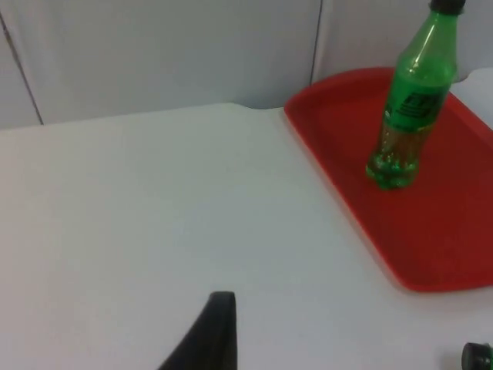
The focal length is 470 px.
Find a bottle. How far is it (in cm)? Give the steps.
Position in the image: (425, 73)
Endpoints: (392, 85), (443, 100)
Size in the image = sqrt((443 - 392)**2 + (100 - 85)**2) = 53 px
Physical size ~ 5.4 cm
Distance = focal length * physical size / size in the image = 470 * 5.4 / 53 = 47.9 cm
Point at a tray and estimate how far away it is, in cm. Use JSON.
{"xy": [430, 227], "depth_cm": 55.0}
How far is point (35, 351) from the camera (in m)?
0.441
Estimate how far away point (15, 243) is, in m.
0.524
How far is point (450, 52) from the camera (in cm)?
46.5
